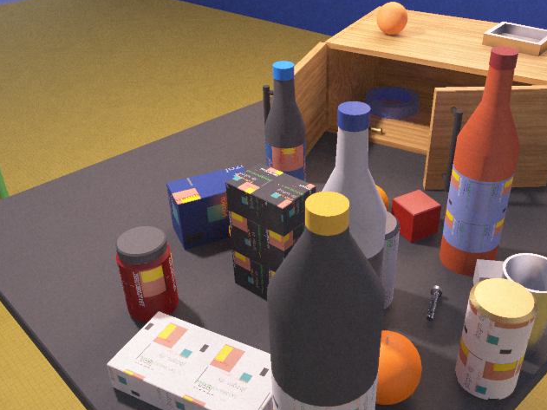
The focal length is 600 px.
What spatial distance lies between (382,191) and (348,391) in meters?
0.474

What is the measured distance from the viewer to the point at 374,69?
4.247 ft

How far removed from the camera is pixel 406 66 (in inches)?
50.62

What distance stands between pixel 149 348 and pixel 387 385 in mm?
261

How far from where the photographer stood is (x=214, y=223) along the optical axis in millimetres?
870

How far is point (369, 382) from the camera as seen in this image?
0.461m

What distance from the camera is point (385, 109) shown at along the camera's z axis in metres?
1.179

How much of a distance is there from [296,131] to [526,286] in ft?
1.241

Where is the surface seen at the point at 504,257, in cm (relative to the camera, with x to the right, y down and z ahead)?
(32.7, 7.5, 83.0)

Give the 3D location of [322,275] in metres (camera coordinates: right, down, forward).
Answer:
(0.034, 0.048, 0.407)

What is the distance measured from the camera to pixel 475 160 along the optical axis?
2.330 ft

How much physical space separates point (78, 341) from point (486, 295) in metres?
0.475

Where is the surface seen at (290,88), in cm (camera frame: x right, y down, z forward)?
(2.5, -16.4, 84.5)

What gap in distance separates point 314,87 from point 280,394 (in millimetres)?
682

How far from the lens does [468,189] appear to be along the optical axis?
2.410 feet

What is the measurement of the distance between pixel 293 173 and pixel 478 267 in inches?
11.89

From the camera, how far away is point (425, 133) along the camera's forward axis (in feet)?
3.702

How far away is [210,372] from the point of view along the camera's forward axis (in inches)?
25.07
